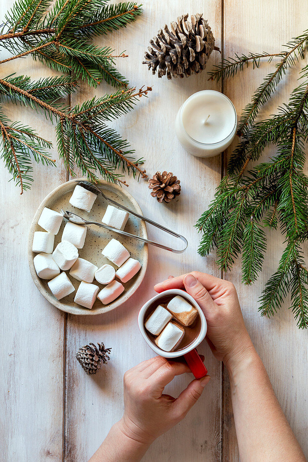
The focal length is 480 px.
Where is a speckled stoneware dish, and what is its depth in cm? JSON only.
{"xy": [92, 243], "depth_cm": 59.9}
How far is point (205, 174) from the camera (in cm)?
61.2
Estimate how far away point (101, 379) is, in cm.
59.5
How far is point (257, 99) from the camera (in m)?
0.594
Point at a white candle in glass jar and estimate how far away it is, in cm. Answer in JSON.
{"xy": [206, 123], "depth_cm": 57.4}
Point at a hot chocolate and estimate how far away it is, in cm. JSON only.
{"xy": [172, 323], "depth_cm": 53.3}
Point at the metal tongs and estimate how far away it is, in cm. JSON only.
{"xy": [141, 217], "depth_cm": 58.6}
